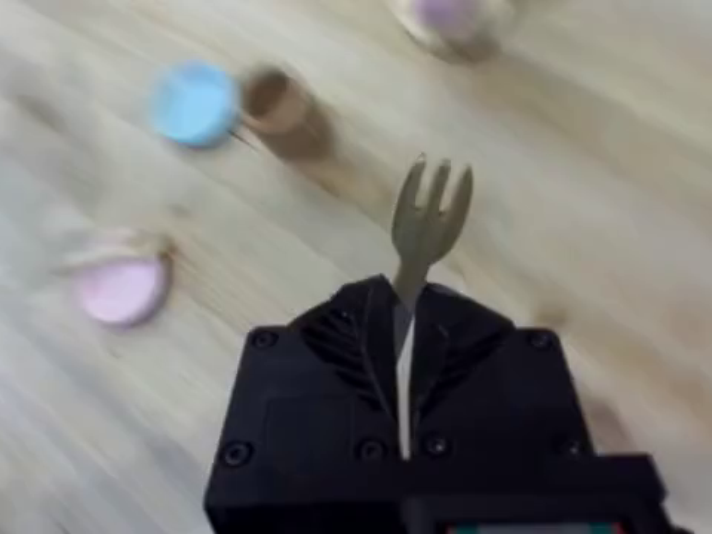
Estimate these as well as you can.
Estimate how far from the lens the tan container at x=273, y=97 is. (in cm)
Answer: 43.8 centimeters
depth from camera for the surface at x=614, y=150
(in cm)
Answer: 40.7 centimeters
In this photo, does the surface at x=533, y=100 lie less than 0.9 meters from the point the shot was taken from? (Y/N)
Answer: Y
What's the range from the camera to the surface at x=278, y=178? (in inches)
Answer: 18.6 inches
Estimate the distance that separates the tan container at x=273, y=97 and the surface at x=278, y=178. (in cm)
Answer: 6.9 centimeters
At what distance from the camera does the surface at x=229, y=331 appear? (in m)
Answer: 0.451 meters
